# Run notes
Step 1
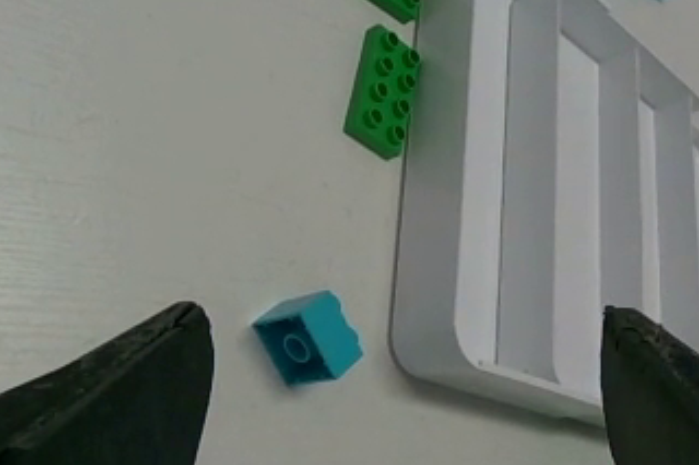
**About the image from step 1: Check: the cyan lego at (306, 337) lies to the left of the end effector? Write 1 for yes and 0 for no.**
1

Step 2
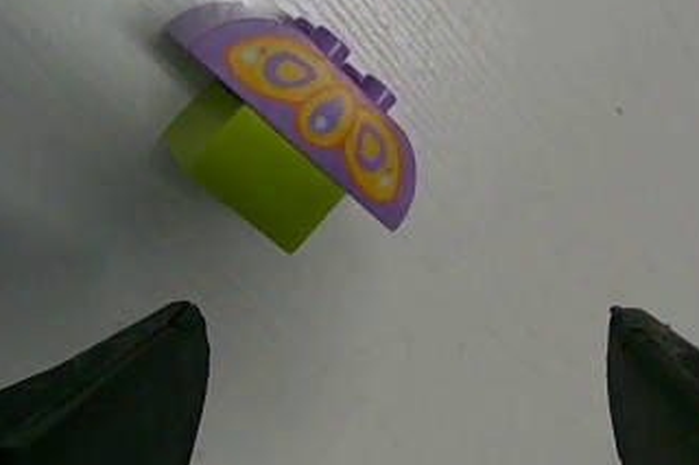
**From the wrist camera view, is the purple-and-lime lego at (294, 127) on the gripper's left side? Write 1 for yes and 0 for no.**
1

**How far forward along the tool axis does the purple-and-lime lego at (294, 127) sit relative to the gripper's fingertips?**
5.0 cm.

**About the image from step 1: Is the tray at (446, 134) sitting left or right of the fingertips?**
Right.

